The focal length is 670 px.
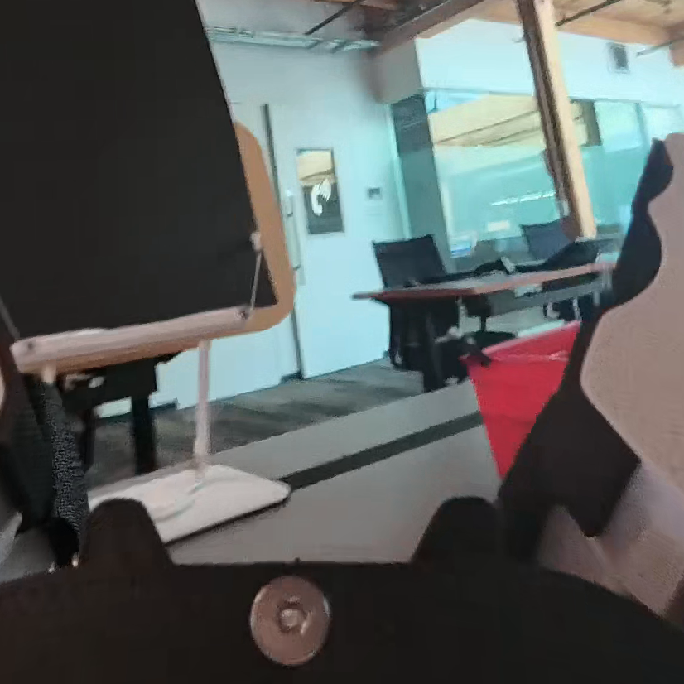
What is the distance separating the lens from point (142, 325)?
58.5cm

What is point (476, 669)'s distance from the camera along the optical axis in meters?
0.056

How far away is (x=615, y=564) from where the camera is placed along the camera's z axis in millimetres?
76

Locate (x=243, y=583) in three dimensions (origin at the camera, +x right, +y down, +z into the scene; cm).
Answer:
(-0.8, 1.7, 5.8)

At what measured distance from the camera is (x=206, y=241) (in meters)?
0.640

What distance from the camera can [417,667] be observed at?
0.181 ft

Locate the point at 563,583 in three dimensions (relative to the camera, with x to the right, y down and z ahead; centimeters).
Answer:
(1.7, 1.7, 6.0)

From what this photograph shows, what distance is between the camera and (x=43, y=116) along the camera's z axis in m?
0.578

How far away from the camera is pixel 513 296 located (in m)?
2.856

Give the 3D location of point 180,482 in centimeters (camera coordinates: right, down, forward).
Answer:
(-15.9, 12.1, 68.9)

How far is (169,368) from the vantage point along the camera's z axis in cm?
511.6

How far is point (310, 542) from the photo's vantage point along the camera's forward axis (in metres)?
0.536
